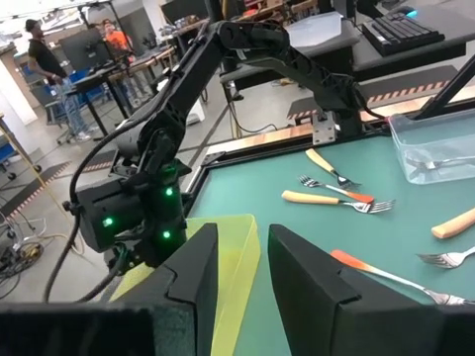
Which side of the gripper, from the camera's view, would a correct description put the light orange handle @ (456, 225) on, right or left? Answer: right
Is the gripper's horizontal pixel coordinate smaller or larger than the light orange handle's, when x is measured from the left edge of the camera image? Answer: smaller
